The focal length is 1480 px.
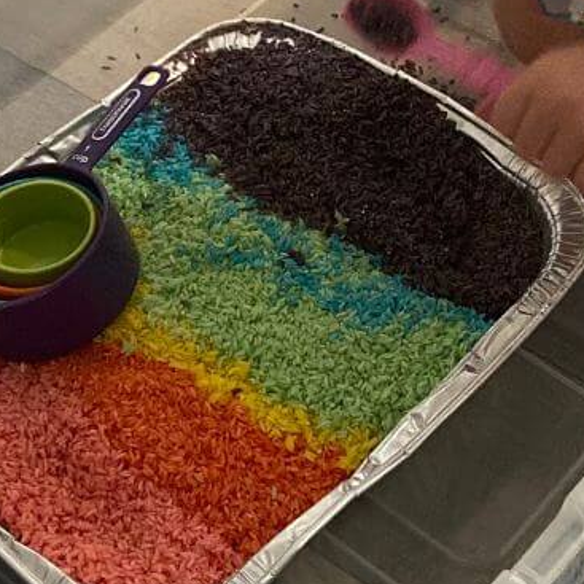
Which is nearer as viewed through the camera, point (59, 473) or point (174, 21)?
point (59, 473)

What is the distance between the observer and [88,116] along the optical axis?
0.86 meters

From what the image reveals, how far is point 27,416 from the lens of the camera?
2.48 ft

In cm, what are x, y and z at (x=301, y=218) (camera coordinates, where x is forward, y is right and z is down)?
(82, 1, -4)

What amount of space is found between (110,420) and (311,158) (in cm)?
19

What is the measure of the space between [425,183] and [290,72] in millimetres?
114

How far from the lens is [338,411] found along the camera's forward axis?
749 millimetres

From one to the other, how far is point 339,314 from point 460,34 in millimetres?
245

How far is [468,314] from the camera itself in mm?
778

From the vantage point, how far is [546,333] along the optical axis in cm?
81

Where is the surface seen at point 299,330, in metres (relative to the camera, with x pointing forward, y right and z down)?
(0.78, 0.00, 0.02)

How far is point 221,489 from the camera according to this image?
729 mm

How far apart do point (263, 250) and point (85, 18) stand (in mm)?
254

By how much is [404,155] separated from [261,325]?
13 centimetres

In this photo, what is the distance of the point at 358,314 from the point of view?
30.9 inches

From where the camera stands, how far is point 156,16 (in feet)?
3.19

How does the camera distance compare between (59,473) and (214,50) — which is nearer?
(59,473)

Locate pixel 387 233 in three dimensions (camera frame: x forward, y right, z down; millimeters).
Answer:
(804, 52, -32)

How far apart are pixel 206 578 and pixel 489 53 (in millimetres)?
399

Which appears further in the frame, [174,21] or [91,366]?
[174,21]

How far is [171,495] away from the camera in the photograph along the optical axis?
2.40ft
